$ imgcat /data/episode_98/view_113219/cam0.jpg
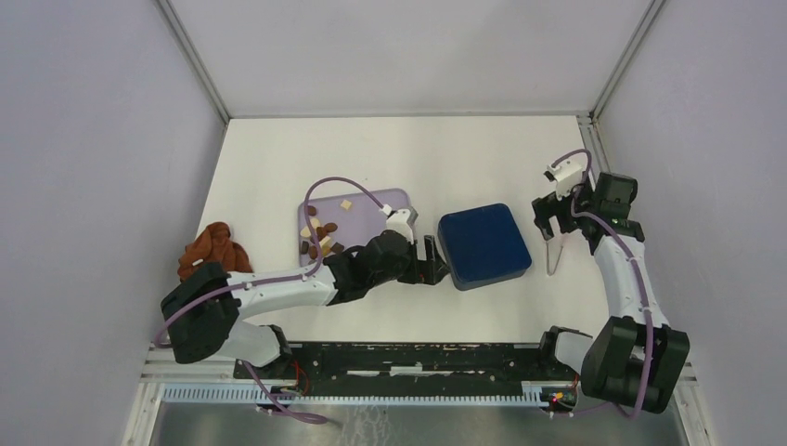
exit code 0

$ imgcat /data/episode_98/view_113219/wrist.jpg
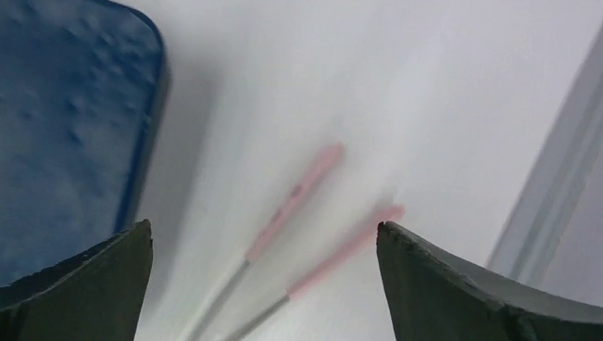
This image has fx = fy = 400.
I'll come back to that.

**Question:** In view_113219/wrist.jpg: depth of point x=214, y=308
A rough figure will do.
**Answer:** around 26 cm

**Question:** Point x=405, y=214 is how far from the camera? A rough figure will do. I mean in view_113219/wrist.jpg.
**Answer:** around 30 cm

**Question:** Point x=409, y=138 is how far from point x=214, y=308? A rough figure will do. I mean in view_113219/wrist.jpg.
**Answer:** around 19 cm

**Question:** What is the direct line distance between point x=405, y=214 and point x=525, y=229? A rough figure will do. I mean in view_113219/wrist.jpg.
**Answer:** around 11 cm

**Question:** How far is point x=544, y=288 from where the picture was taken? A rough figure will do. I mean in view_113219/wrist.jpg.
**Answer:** around 35 cm

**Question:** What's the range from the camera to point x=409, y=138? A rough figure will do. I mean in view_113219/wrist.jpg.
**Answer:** around 31 cm

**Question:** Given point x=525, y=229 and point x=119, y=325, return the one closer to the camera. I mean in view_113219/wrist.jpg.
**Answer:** point x=119, y=325

